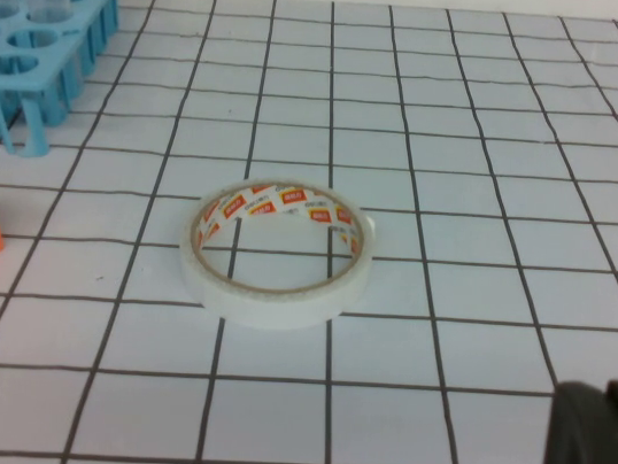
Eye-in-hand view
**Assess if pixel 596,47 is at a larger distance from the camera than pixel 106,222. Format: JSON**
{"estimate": true}

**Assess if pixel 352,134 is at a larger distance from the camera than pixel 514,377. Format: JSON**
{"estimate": true}

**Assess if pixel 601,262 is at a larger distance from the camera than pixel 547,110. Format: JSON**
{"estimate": false}

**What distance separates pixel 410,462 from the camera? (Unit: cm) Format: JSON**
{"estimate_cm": 26.4}

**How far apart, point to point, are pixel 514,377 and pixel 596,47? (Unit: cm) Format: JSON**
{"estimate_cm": 34.7}

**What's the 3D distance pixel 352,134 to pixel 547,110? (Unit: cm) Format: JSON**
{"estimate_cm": 14.0}

